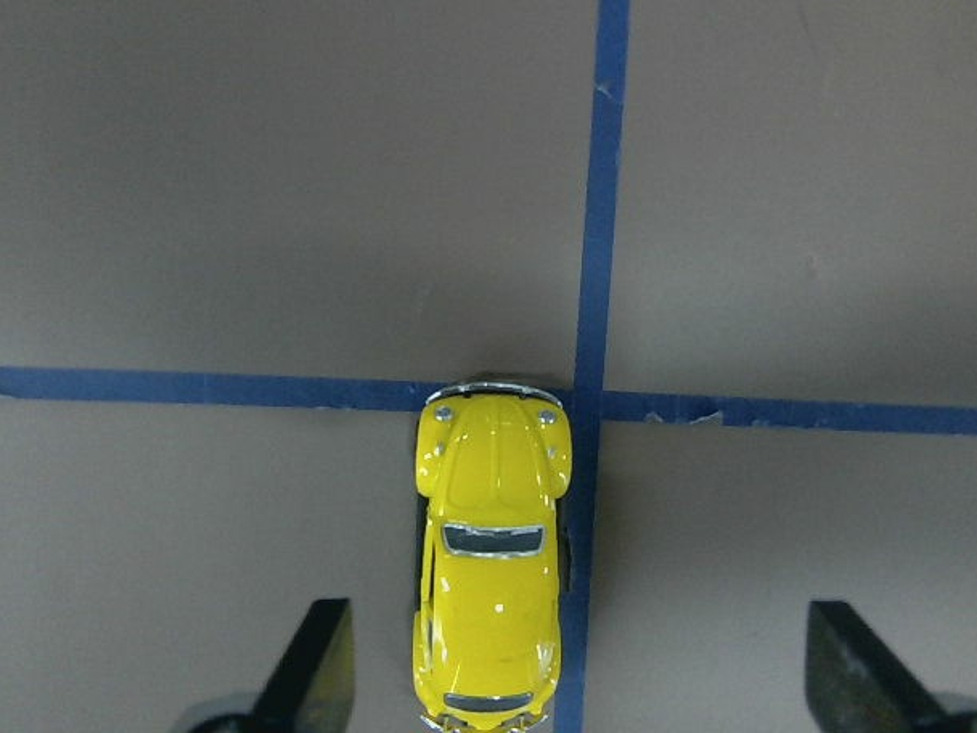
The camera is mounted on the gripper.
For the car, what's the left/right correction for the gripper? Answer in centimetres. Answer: Left 2.0 cm.
